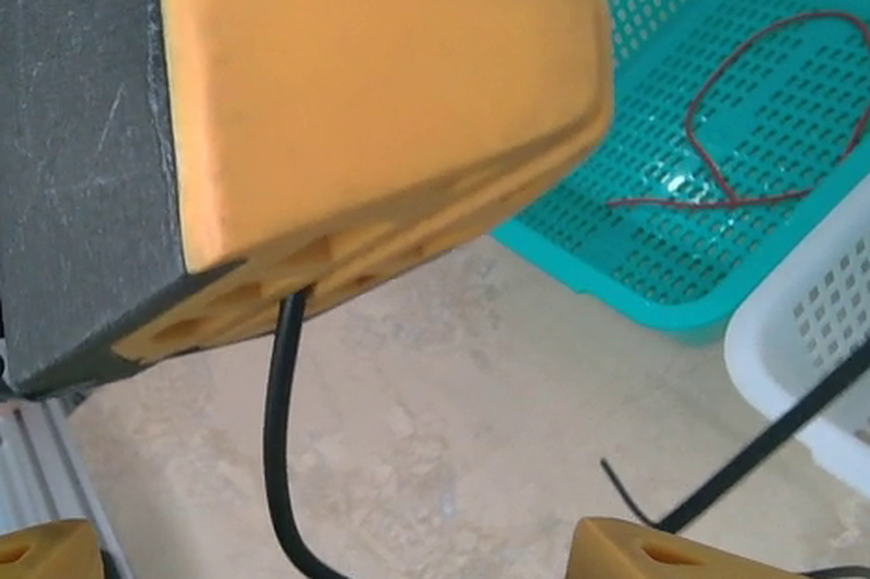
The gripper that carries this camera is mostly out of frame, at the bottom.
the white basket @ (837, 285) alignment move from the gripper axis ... Right 23.5 centimeters, down 7.8 centimeters.
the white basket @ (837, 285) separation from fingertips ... 34.4 centimeters.
